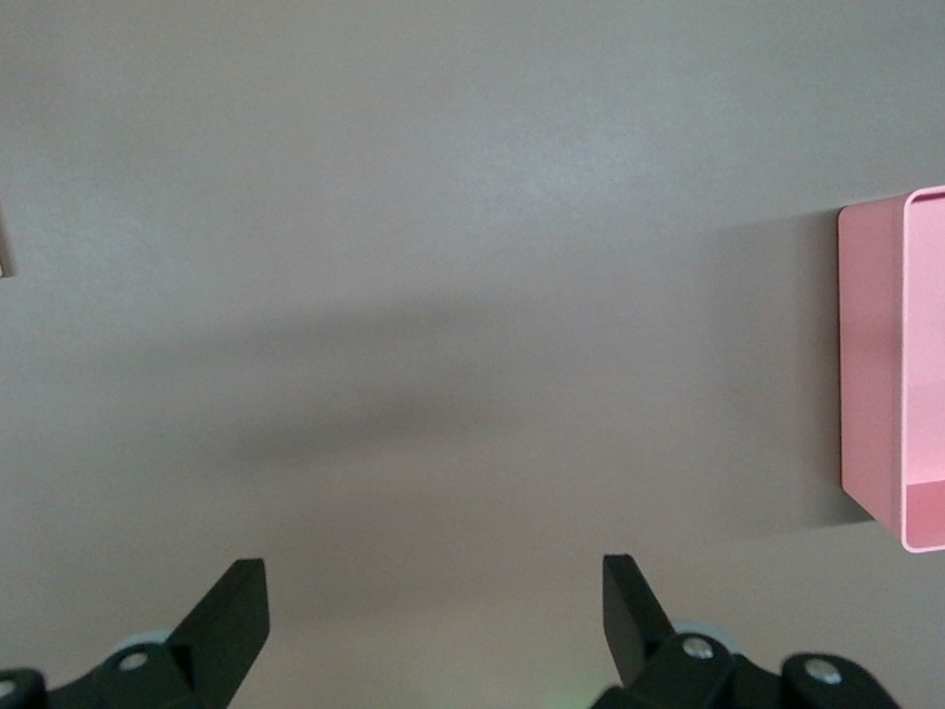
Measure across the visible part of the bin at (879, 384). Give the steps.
Physical span ≈ 30.5 cm
Edge pixels: (891, 198), (891, 531)
Span in the image = 531 − 198 = 333 px
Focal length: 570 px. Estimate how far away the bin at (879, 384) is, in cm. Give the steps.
Distance = focal length × physical span / span in the image = 570 × 30.5 / 333 = 52.2 cm
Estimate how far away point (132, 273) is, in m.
0.561
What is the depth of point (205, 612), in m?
0.122
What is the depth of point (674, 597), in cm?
63.0
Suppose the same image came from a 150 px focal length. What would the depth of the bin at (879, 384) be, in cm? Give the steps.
Distance = focal length × physical span / span in the image = 150 × 30.5 / 333 = 13.7 cm
